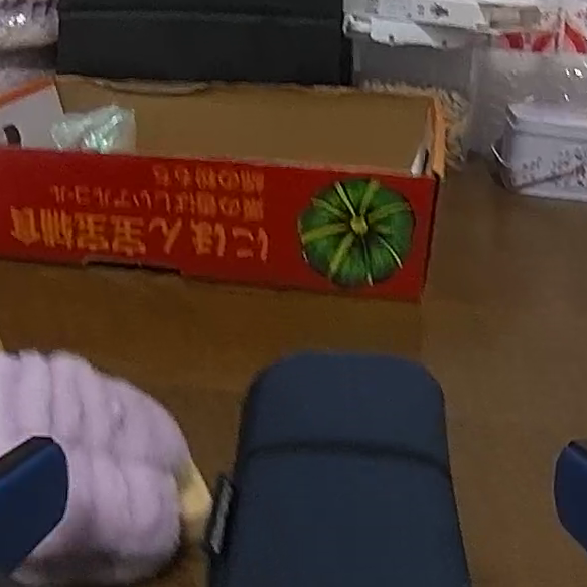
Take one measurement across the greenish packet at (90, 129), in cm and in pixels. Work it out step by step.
True size: about 6.3 cm
Edges: (52, 129), (135, 129)
Size in pixels = 135 - 52 = 83 px
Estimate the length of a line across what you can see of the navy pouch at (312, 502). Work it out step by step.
True size: about 7.2 cm
Edges: (213, 504), (455, 500)
Size in pixels = sqrt((455 - 213)^2 + (504 - 500)^2) = 242 px
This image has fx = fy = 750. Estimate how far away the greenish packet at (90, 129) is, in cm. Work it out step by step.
Distance = focal length * true size / size in pixels = 750 * 6.3 / 83 = 56.9 cm
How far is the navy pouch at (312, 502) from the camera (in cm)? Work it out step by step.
Distance = focal length * true size / size in pixels = 750 * 7.2 / 242 = 22.3 cm
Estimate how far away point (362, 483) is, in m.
0.21
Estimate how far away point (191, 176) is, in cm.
38.4
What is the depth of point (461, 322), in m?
0.38
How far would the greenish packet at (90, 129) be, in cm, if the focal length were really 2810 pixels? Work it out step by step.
Distance = focal length * true size / size in pixels = 2810 * 6.3 / 83 = 213.3 cm
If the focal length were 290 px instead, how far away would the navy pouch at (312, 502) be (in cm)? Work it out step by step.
Distance = focal length * true size / size in pixels = 290 * 7.2 / 242 = 8.6 cm
